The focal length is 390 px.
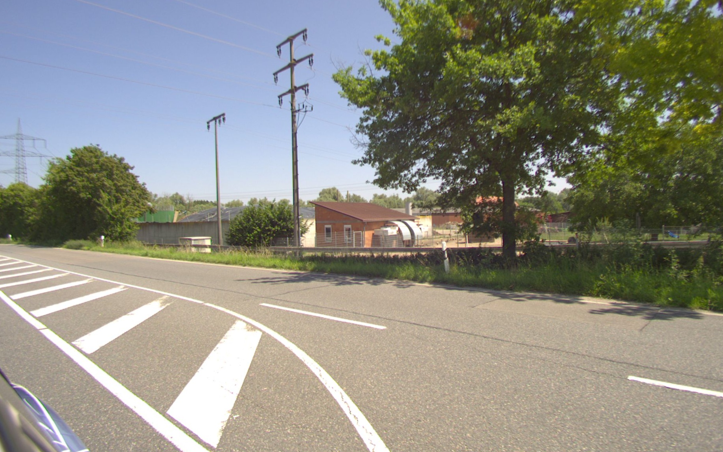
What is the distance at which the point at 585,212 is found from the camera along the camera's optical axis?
3432cm

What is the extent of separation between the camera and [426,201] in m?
15.3

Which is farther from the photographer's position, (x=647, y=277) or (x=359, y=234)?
(x=359, y=234)

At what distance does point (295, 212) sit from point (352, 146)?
594 inches

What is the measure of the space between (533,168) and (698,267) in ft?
16.7

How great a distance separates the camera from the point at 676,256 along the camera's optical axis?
8.58 metres

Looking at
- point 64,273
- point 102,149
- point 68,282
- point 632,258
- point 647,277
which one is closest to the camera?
point 647,277

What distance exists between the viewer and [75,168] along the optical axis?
3404 cm

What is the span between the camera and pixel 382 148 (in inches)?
519

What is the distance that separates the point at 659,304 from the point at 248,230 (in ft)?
92.2

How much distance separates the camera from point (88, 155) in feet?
114

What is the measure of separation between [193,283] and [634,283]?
1067 cm

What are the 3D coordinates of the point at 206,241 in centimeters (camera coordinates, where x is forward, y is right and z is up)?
(4083, -1616, -157)

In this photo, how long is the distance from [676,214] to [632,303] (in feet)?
94.4

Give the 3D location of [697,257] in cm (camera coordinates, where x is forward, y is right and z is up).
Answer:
(909, 775, -70)

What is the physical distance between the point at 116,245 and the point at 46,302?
75.7ft

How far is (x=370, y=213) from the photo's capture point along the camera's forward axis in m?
43.6

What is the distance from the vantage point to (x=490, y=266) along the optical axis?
11253 mm

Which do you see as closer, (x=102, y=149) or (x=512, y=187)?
(x=512, y=187)

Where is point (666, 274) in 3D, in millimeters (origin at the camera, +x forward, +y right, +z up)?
(8120, 6278, -971)

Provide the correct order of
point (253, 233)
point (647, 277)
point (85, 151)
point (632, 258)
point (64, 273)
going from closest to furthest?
point (647, 277), point (632, 258), point (64, 273), point (253, 233), point (85, 151)

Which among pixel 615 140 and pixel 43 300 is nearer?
pixel 43 300

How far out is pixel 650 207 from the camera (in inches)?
1253
